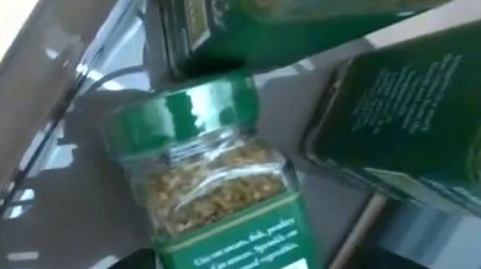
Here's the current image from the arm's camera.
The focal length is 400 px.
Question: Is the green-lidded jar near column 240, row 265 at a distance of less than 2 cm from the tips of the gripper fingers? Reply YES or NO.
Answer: YES.

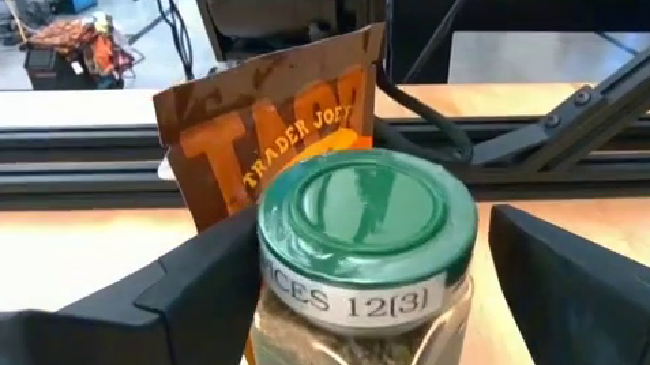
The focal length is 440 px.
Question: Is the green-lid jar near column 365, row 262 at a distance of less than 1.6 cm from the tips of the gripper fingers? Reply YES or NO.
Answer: NO.

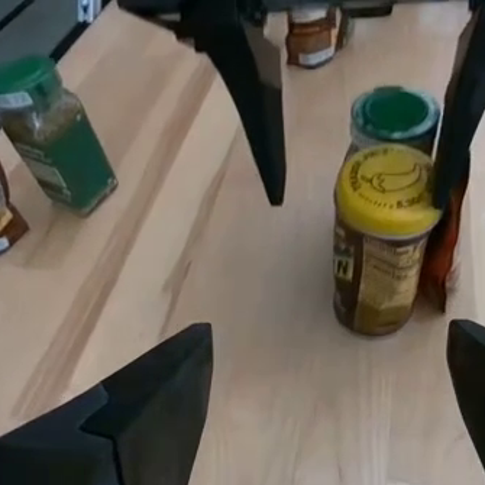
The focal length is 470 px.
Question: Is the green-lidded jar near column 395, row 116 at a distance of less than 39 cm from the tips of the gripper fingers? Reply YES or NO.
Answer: YES.

